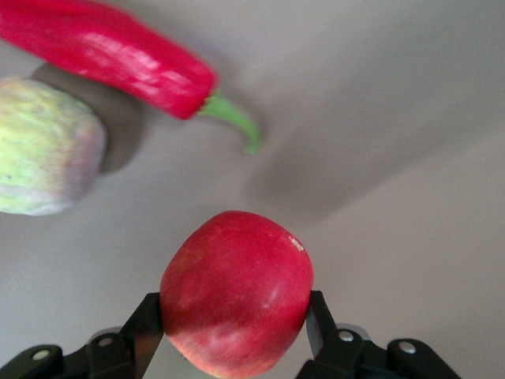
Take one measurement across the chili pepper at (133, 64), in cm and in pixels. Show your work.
Physical size ≈ 3.6 cm
Opposite edges: (122, 90), (149, 29)
Size in pixels = sqrt((149 - 122)^2 + (90 - 29)^2) = 67 px
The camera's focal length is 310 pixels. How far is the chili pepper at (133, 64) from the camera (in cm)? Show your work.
Depth = focal length * physical size / size in pixels = 310 * 3.6 / 67 = 16.7 cm
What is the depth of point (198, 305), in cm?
12.9
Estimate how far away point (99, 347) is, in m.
0.10
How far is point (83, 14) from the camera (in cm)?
15.3
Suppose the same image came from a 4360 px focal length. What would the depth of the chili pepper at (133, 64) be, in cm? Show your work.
Depth = focal length * physical size / size in pixels = 4360 * 3.6 / 67 = 234.3 cm
